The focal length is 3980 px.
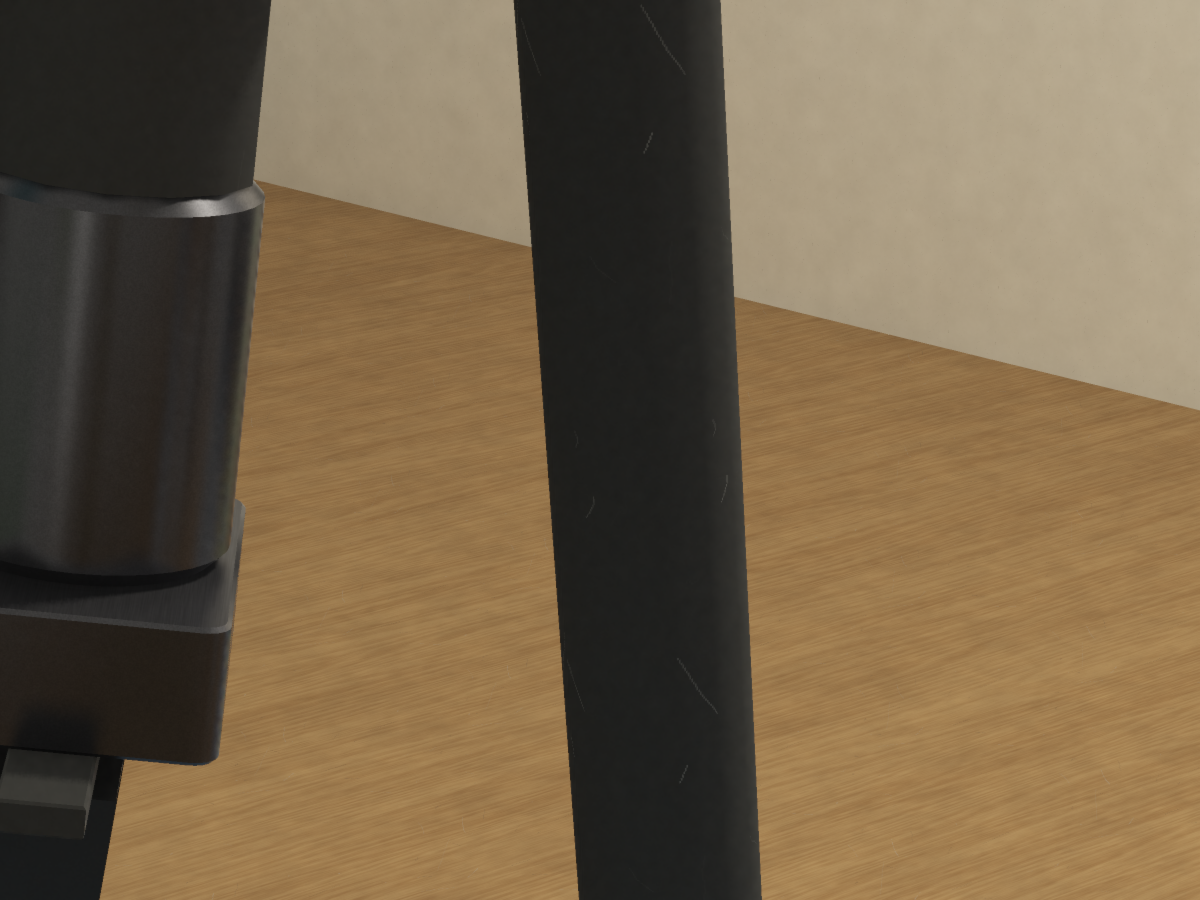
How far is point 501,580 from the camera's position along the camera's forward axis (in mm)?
4045

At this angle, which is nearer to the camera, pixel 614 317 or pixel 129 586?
pixel 129 586

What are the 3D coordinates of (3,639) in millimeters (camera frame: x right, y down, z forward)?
(-101, 32, 676)

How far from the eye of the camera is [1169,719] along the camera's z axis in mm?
3719

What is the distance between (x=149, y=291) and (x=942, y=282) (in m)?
4.215

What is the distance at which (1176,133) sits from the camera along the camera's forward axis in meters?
4.592

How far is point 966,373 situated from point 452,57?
93.4cm

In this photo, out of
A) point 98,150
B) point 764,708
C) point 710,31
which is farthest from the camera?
point 764,708

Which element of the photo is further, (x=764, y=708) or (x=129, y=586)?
(x=764, y=708)

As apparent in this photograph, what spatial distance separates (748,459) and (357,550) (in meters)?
0.533

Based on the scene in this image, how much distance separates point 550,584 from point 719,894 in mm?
2991

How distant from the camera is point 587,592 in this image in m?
1.005

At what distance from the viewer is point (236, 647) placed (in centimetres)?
384.7

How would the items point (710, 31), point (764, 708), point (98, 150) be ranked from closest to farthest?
point (98, 150)
point (710, 31)
point (764, 708)

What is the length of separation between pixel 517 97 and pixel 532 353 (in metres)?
0.553

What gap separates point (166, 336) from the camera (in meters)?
0.681

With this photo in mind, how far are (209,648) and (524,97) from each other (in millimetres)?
303

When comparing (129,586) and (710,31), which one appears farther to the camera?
(710,31)

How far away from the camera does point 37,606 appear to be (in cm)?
67.8

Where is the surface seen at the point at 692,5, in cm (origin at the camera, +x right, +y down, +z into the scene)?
(2.2, -10.4, 93.1)

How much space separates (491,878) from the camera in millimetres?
3342

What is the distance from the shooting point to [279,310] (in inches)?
195.89

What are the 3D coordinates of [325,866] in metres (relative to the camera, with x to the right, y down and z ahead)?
(-0.231, 0.351, 3.358)
